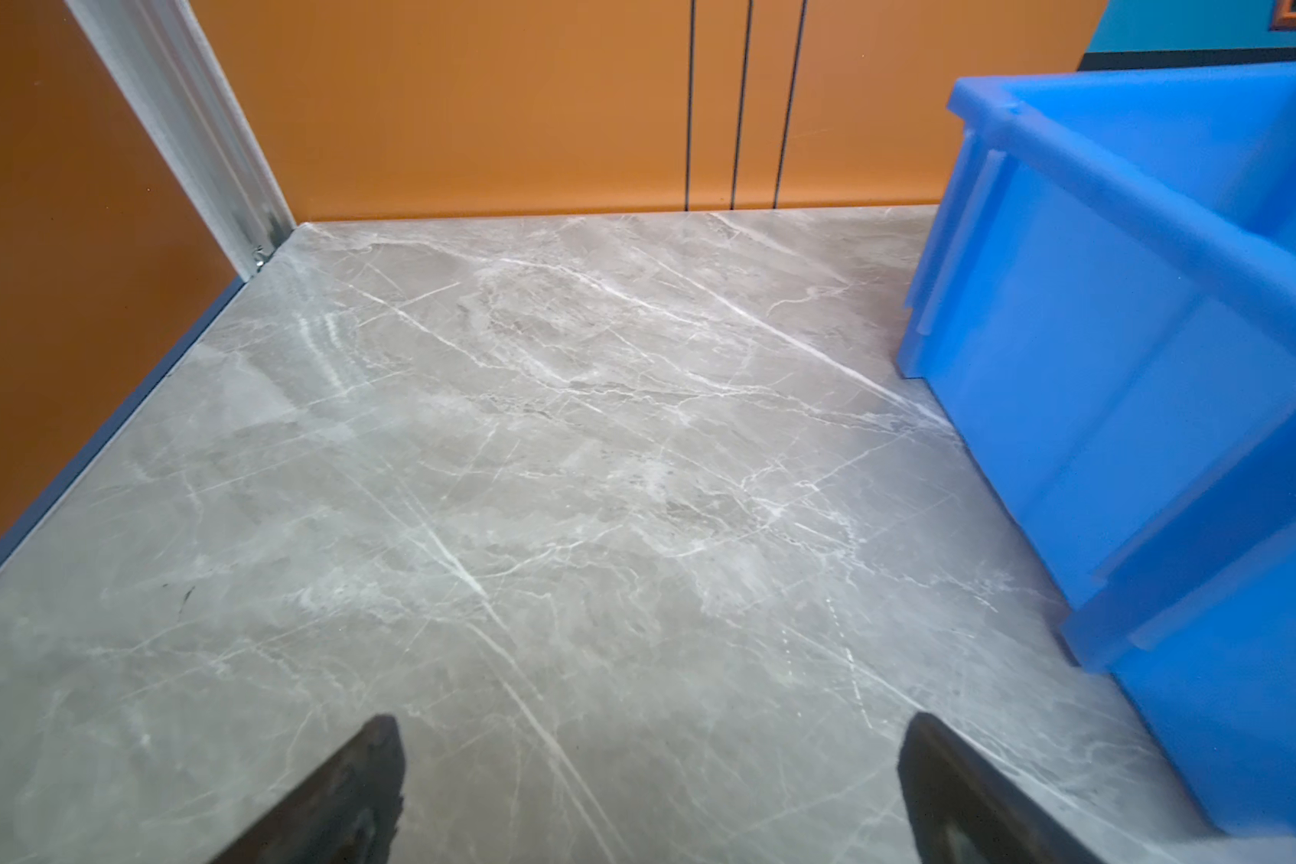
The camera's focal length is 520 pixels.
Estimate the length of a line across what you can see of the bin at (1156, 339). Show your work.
True size ≈ 22.7 cm
Edges: (1152, 71), (1152, 728)
Size in the image = 728 - 71 = 657 px
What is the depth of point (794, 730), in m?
0.160
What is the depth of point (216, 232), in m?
0.382
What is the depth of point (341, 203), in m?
0.416
